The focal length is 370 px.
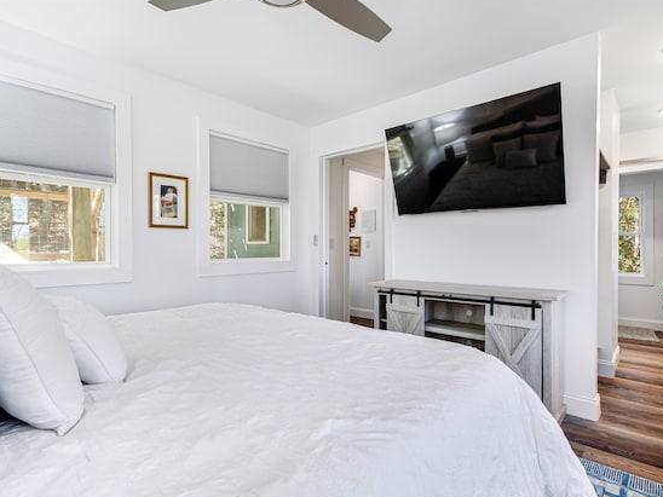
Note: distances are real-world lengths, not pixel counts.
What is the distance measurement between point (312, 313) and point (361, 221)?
212cm

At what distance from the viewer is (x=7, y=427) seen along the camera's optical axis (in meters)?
0.88

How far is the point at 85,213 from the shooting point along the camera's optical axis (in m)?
2.76

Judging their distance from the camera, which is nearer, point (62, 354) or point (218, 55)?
point (62, 354)

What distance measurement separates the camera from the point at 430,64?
2.71 meters

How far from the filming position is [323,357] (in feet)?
4.41

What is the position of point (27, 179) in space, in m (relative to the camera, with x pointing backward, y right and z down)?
(-2.49, -1.97, -0.45)

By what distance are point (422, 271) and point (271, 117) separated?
2.16 metres

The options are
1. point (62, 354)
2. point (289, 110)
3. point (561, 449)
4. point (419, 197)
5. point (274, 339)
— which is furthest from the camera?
point (289, 110)

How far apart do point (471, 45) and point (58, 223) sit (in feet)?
10.1

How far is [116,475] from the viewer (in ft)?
2.23

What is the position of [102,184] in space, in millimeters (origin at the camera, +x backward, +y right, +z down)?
(-2741, -1646, -461)

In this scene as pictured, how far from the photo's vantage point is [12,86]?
7.62ft

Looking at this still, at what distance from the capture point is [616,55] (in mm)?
2512

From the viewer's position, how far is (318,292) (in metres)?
4.10

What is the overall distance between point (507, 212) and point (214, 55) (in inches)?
94.5

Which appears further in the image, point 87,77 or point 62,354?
point 87,77

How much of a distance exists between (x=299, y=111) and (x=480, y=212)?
80.0 inches

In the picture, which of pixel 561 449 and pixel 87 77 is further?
pixel 87 77

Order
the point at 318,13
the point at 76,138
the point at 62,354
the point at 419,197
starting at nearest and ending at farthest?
1. the point at 62,354
2. the point at 318,13
3. the point at 76,138
4. the point at 419,197

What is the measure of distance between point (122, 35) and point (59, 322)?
6.97ft

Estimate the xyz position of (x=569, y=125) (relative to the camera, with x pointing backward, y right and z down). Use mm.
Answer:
(-2406, 1594, -825)

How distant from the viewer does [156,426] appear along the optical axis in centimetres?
86
